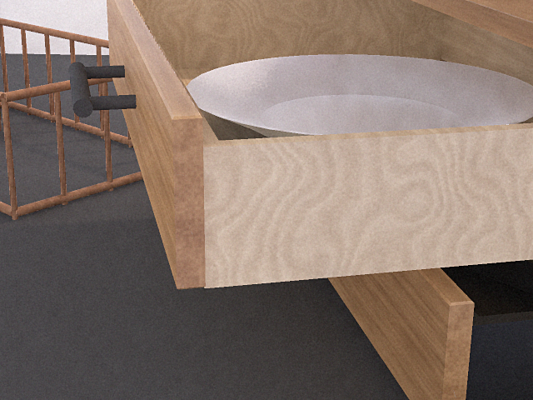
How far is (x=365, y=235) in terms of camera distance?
1.321 feet

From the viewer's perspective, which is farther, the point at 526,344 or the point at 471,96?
the point at 471,96

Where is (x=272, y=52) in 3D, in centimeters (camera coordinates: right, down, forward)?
(0.5, -12.5, 80.0)

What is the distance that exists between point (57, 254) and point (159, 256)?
0.251 feet

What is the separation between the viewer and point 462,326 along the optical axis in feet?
1.401

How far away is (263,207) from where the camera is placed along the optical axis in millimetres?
388

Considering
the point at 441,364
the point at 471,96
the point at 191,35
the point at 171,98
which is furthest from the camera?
the point at 191,35

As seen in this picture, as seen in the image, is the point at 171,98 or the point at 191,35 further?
the point at 191,35

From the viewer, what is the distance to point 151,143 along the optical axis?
0.455 m

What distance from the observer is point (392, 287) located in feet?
1.626

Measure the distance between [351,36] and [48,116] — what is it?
0.394 m

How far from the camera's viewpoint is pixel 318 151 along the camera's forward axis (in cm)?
38.5

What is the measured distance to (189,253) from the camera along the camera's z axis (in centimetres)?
38.5

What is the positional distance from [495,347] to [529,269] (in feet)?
0.552

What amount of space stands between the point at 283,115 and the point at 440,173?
0.805 ft

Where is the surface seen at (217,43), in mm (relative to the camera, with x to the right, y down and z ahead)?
(-41, -131, 787)

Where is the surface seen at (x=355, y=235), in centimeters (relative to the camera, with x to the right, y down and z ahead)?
(3.8, 1.5, 40.2)

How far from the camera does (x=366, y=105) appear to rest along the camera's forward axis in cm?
66.0

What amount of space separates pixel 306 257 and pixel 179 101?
0.085m

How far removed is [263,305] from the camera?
24.45 inches

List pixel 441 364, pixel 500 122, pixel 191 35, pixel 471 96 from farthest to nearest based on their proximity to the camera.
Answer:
pixel 191 35
pixel 471 96
pixel 500 122
pixel 441 364

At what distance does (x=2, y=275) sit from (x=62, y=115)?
1.441 feet
